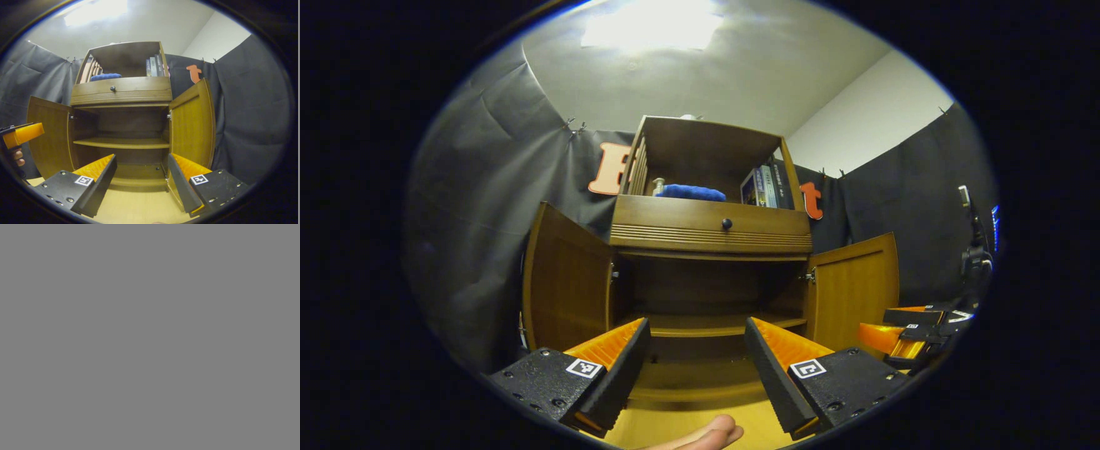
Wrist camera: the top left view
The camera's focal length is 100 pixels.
What's the distance from my viewpoint to the spot at pixel <209, 145>? Answer in meters. Leave out the unit.
Answer:
0.177
how far away is the brown wooden shoe cabinet at <123, 90> from the blue cloth at <105, 76>
Answer in meters. Leave out the unit.
Answer:
0.160
What is the true 3D distance from the spot at pixel <84, 47> to the spot at pixel <209, 145>? Answer in meters. Leave out the unit.
Answer:
2.238
